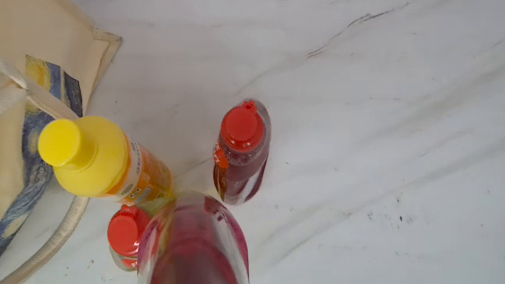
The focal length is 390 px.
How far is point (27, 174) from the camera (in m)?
0.316
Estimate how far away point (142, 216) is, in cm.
26.0
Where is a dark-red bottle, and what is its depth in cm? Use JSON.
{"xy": [245, 126], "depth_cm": 26.0}
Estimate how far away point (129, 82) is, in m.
0.504
